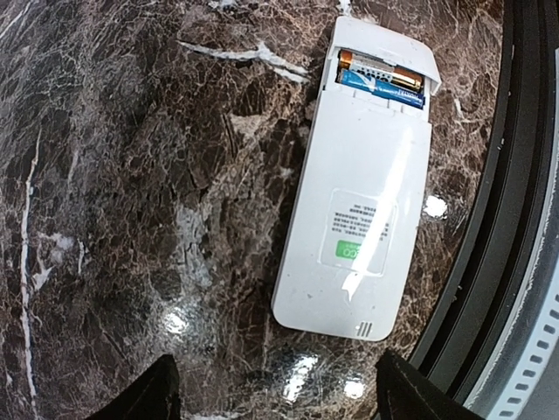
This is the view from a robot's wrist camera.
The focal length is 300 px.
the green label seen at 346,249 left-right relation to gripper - right
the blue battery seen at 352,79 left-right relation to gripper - right
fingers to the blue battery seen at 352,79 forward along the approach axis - 7 cm
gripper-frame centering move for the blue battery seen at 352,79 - 3 cm right, 9 cm up
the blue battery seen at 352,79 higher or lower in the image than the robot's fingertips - higher
